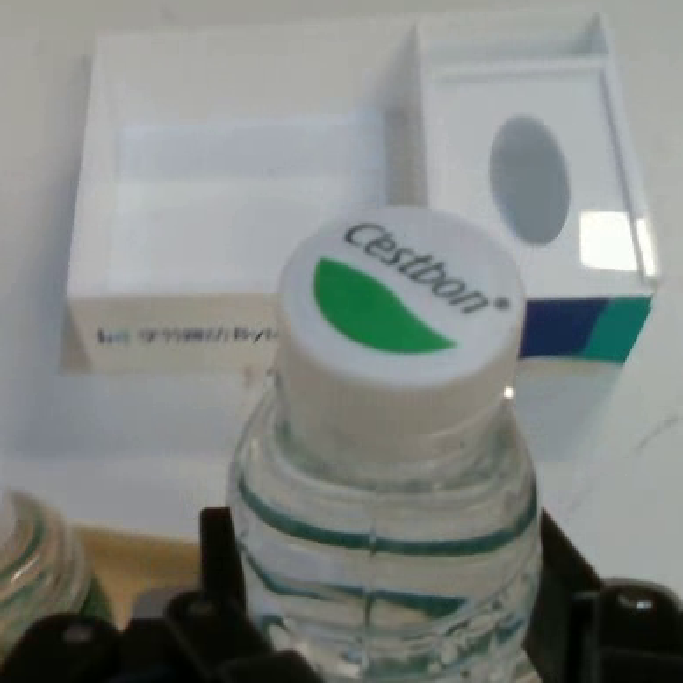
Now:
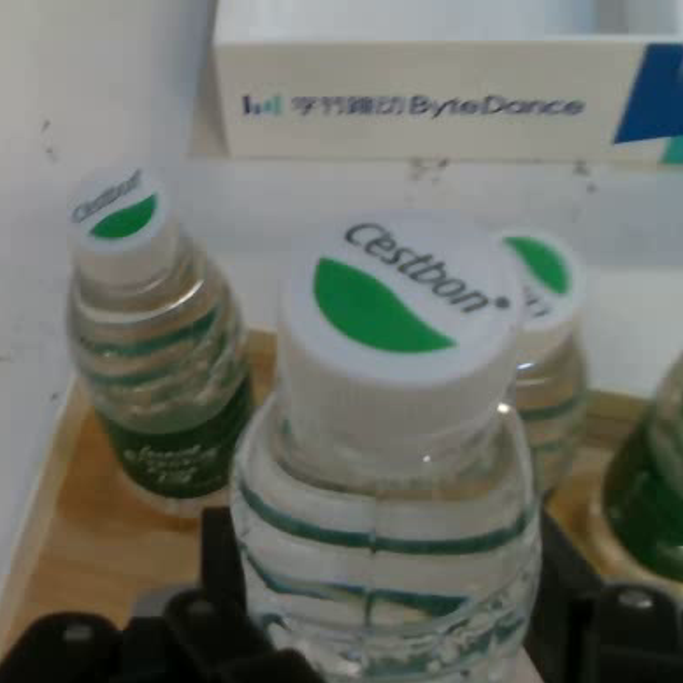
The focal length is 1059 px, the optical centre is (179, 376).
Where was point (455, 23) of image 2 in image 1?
[276, 249]
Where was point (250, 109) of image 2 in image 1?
[104, 339]
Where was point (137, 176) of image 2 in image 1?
out of view
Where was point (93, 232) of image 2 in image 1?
out of view
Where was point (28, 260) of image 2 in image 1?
out of view
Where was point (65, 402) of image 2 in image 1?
out of view
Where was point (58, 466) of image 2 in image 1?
out of view
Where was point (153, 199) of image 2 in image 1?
out of view
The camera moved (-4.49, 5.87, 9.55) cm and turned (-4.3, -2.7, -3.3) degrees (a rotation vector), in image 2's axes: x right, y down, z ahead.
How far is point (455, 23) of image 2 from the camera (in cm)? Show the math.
In image 1: (276, 249)
Lens distortion: small
With the camera's turn undone = (276, 249) rotated by (4.3, 2.7, 3.3) degrees = (338, 174)
Shift in y = 174 − 23 = 151 px
Pixels from centre = 174 − 376 = -202 px
Depth = (focal length × move down − pixels from centre × move ahead) ÷ shift = (1059 × 5.87 − (-202) × 9.55) ÷ 151 = (6216.33 − (-1929.1)) ÷ 151 = 8145.43 ÷ 151 = 53.9 cm
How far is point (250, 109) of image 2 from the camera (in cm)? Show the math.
In image 1: (104, 339)
Lens distortion: small
With the camera's turn undone = (104, 339) rotated by (4.3, 2.7, 3.3) degrees = (158, 256)
Shift in y = 256 − 109 = 147 px
Pixels from centre = 256 − 376 = -120 px
Depth = (focal length × move down − pixels from centre × move ahead) ÷ shift = (1059 × 5.87 − (-120) × 9.55) ÷ 147 = (6216.33 − (-1146)) ÷ 147 = 7362.33 ÷ 147 = 50.1 cm
